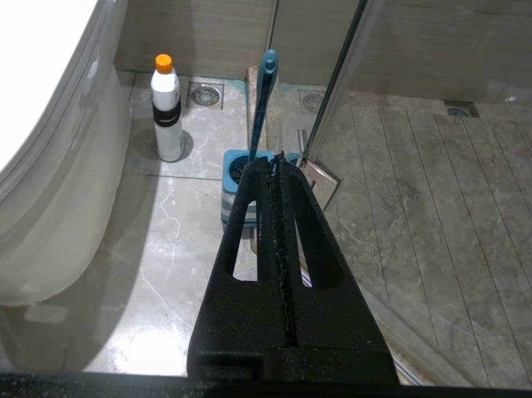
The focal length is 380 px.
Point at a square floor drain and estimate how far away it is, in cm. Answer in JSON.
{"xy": [205, 93], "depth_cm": 102.5}
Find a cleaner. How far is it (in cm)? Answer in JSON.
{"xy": [164, 82], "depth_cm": 71.9}
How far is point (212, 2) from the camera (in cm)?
88.3
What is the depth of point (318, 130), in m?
0.461
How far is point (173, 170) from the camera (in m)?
0.883
